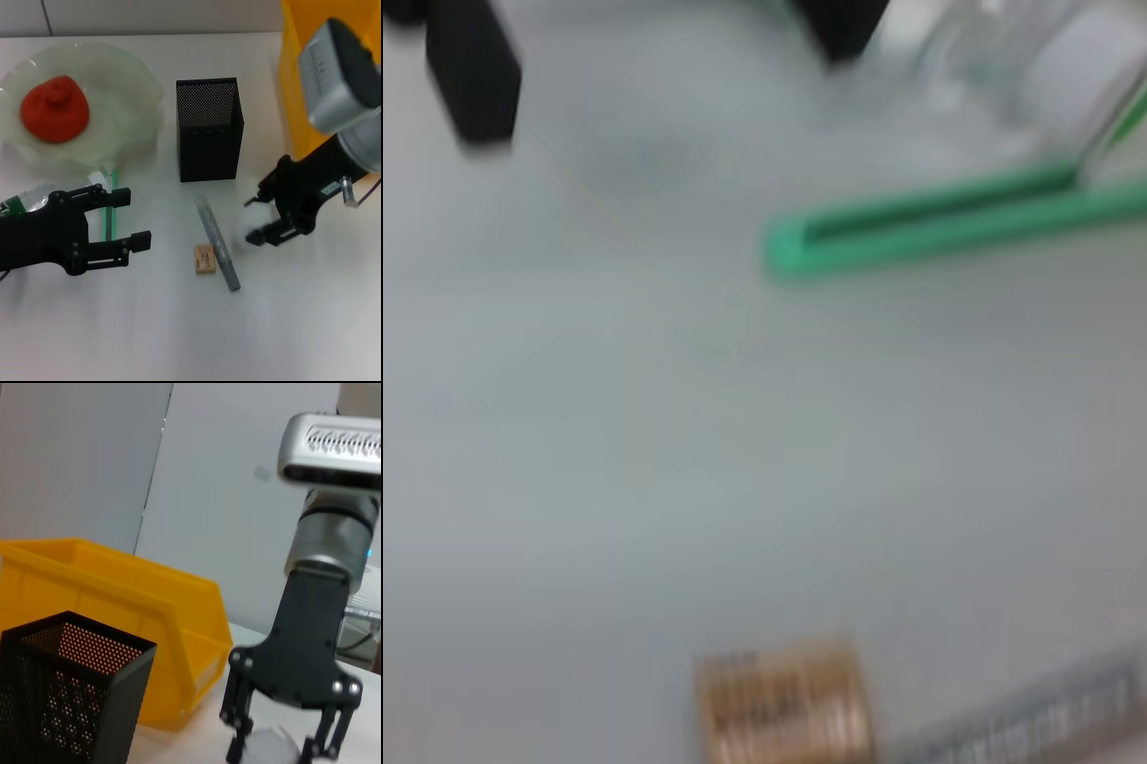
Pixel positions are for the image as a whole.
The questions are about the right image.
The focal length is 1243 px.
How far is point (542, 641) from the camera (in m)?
0.264
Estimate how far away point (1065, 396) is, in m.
0.280
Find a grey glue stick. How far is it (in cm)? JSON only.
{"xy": [983, 748], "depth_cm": 23.7}
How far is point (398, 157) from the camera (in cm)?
34.1
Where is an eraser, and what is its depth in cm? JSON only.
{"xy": [781, 713], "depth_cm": 23.6}
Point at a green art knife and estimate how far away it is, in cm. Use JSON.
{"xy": [1014, 211], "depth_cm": 29.8}
